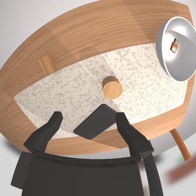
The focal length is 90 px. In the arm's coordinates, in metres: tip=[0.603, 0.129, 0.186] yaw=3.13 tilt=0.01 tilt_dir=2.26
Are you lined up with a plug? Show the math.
Plug: at (174, 45)
Spot straight below the gripper: (92, 81)
Error right in the picture ≈ 0.185 m
Error up in the picture ≈ 0.105 m
Picture right, in the arm's axes = (cos(yaw), sin(yaw)) = (cos(3.13), sin(3.13)) = (-1.000, 0.012)
Picture up, in the arm's axes = (-sin(yaw), cos(yaw)) = (-0.012, -1.000)
Move = error right · picture right + error up · picture up = 0.185 · (-1.000, 0.012) + 0.105 · (-0.012, -1.000) = (-0.186, -0.103) m
Goal = tip + move = (0.603, 0.129) + (-0.186, -0.103) = (0.417, 0.026) m
Length of the move = √((-0.186)² + (-0.103)²) = 0.213 m
Lined up (within 0.02 m)? 0.213 ≥ 0.02, so no
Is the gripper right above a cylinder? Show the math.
Cylinder: at (111, 87)
Spot straight below the gripper: (92, 81)
Error right in the picture ≈ 0.038 m
Error up in the picture ≈ 0.000 m
Picture right, in the arm's axes = (cos(yaw), sin(yaw)) = (cos(3.13), sin(3.13)) = (-1.000, 0.012)
Picture up, in the arm's axes = (-sin(yaw), cos(yaw)) = (-0.012, -1.000)
Move = error right · picture right + error up · picture up = 0.038 · (-1.000, 0.012) + 0.000 · (-0.012, -1.000) = (-0.038, 0.000) m
Goal = tip + move = (0.603, 0.129) + (-0.038, 0.000) = (0.565, 0.129) m
Length of the move = √((-0.038)² + 0.000²) = 0.038 m
Lined up (within 0.02 m)? 0.038 ≥ 0.02, so no
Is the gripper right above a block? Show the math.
Block: at (48, 64)
Spot straight below the gripper: (92, 81)
Error right in the picture ≈ -0.086 m
Error up in the picture ≈ 0.046 m
Picture right, in the arm's axes = (cos(yaw), sin(yaw)) = (cos(3.13), sin(3.13)) = (-1.000, 0.012)
Picture up, in the arm's axes = (-sin(yaw), cos(yaw)) = (-0.012, -1.000)
Move = error right · picture right + error up · picture up = -0.086 · (-1.000, 0.012) + 0.046 · (-0.012, -1.000) = (0.085, -0.047) m
Goal = tip + move = (0.603, 0.129) + (0.085, -0.047) = (0.688, 0.082) m
Length of the move = √(0.085² + (-0.047)²) = 0.097 m
Lined up (within 0.02 m)? 0.097 ≥ 0.02, so no
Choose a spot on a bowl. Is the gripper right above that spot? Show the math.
Bowl: at (182, 56)
Spot straight below the gripper: (92, 81)
Error right in the picture ≈ 0.222 m
Error up in the picture ≈ 0.088 m
Picture right, in the arm's axes = (cos(yaw), sin(yaw)) = (cos(3.13), sin(3.13)) = (-1.000, 0.012)
Picture up, in the arm's axes = (-sin(yaw), cos(yaw)) = (-0.012, -1.000)
Move = error right · picture right + error up · picture up = 0.222 · (-1.000, 0.012) + 0.088 · (-0.012, -1.000) = (-0.223, -0.085) m
Goal = tip + move = (0.603, 0.129) + (-0.223, -0.085) = (0.380, 0.044) m
Length of the move = √((-0.223)² + (-0.085)²) = 0.239 m
Lined up (within 0.02 m)? 0.239 ≥ 0.02, so no
